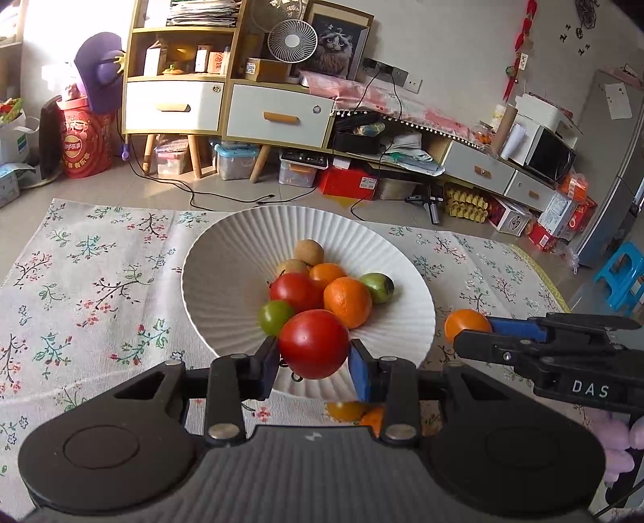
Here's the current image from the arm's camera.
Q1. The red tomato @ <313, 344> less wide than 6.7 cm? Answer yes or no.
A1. Yes.

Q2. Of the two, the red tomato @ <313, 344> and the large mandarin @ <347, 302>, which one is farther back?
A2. large mandarin

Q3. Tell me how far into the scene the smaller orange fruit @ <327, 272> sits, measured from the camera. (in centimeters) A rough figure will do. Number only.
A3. 26

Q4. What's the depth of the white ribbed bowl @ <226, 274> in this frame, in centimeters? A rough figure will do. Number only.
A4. 24

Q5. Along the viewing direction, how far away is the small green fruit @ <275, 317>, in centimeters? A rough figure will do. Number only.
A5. 21

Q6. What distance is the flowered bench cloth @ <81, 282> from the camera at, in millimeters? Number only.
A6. 218

